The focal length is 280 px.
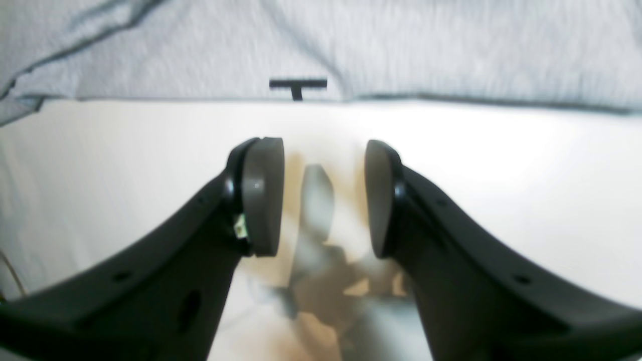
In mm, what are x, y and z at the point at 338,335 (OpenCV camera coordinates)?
(10, 97, 173)

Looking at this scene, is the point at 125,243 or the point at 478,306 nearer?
the point at 478,306

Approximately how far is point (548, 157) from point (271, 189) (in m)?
0.12

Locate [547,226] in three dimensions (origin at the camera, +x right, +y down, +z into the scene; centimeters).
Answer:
(10.4, 2.1, 12.5)

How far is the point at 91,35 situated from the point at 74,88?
0.05 m

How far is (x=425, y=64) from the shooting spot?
0.420ft

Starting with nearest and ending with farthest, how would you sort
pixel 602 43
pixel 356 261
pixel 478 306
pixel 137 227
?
pixel 478 306, pixel 602 43, pixel 356 261, pixel 137 227

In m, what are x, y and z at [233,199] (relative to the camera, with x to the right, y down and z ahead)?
(-0.027, 0.006, 0.086)

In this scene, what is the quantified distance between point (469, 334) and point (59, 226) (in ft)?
1.18

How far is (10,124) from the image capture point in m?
0.28

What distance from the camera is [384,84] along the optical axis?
0.13m

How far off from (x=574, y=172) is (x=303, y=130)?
131mm

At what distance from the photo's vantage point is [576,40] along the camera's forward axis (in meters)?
0.11

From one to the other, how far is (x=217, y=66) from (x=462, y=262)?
0.18 meters

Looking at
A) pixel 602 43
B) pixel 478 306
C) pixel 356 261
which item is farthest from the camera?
pixel 356 261

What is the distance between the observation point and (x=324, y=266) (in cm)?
17.0

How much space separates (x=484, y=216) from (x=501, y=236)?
1.2 centimetres

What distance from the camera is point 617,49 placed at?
0.11m

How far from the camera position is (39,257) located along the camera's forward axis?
0.963ft

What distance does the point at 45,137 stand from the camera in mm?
258

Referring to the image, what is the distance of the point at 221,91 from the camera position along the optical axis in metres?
0.18

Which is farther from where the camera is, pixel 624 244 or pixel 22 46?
pixel 22 46
